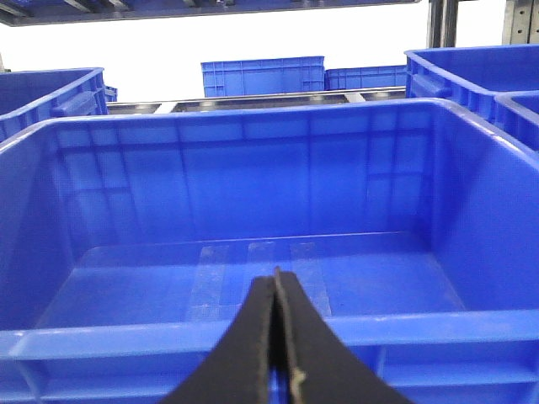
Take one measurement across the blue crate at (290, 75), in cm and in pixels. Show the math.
Physical size ≈ 43.1 cm
Edges: (203, 80), (323, 73)
Size in pixels = √((323 - 203)² + (80 - 73)²) = 120 px
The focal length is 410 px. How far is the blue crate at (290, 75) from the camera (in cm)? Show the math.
Depth = focal length · physical size / size in pixels = 410 · 43.1 / 120 = 147.3 cm
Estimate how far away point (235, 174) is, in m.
0.463
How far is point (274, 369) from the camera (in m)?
0.098
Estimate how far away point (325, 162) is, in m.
0.459
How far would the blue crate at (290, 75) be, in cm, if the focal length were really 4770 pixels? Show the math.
Depth = focal length · physical size / size in pixels = 4770 · 43.1 / 120 = 1713.2 cm
